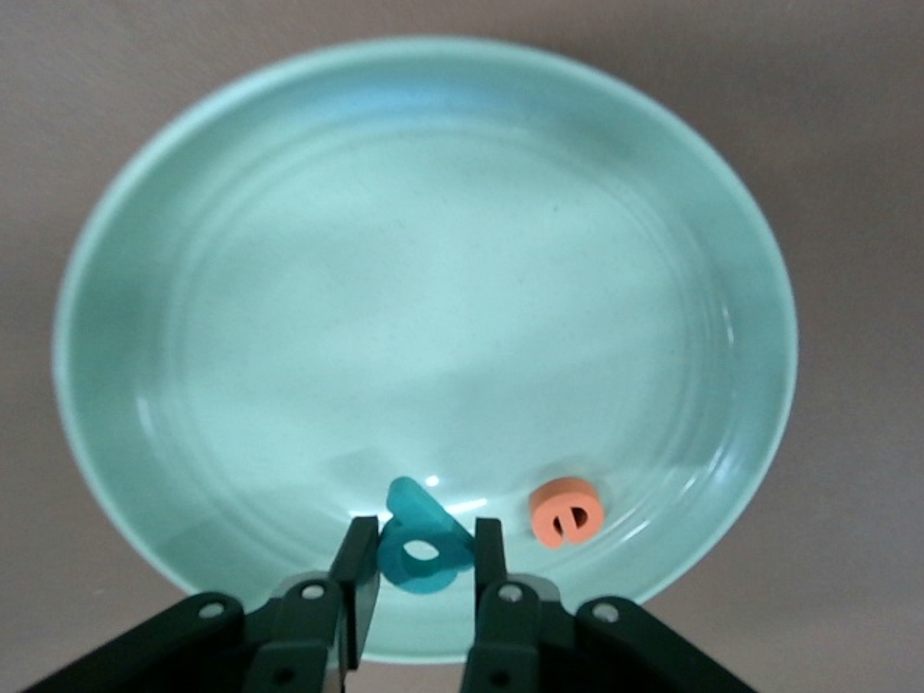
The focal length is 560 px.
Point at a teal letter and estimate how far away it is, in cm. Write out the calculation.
Pixel: (423, 540)
Endpoints: (383, 575), (445, 511)
Apparent span = √((445 - 383)² + (575 - 511)²) = 89 px
Real span ≈ 2.3 cm
Depth = focal length · real span / apparent span = 560 · 2.3 / 89 = 14.5 cm
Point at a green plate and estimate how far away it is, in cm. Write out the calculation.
Pixel: (419, 217)
Endpoints: (55, 320), (796, 327)
Apparent span = √((796 - 55)² + (327 - 320)²) = 741 px
Real span ≈ 18.3 cm
Depth = focal length · real span / apparent span = 560 · 18.3 / 741 = 13.8 cm
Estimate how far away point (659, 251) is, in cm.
15.2
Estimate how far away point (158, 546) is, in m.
0.170
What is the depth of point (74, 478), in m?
0.190
